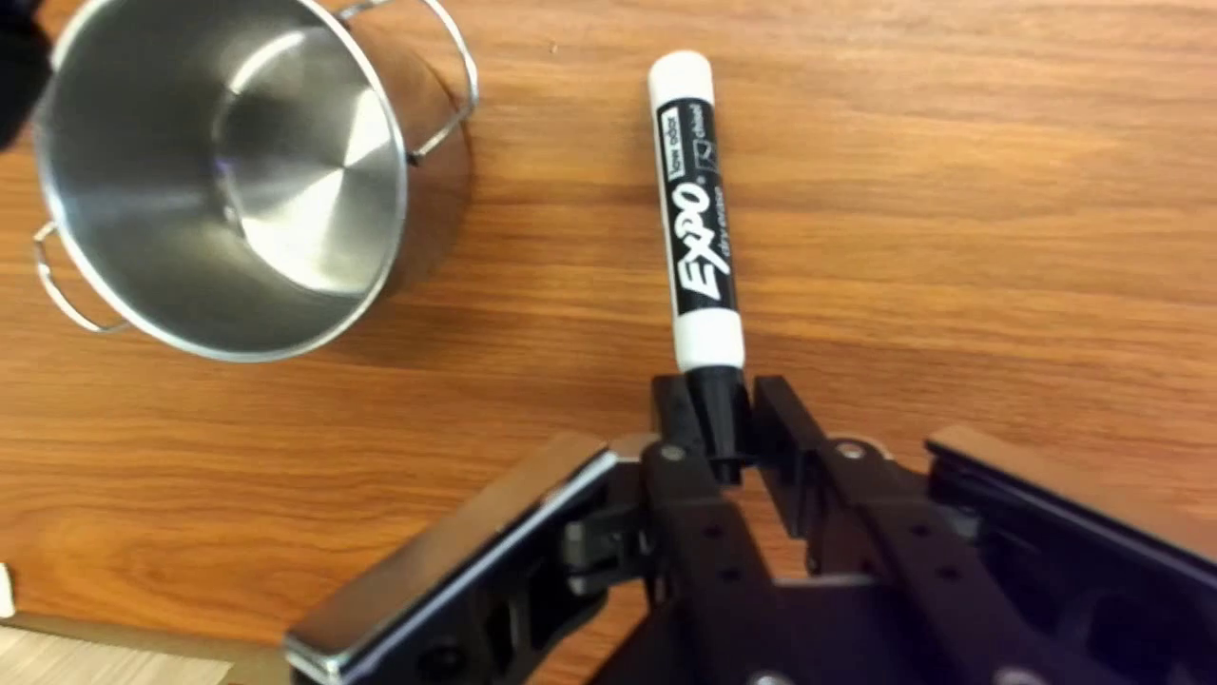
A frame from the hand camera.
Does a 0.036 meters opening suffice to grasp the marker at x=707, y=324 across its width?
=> yes
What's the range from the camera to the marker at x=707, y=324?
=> The depth is 17.1 centimeters.
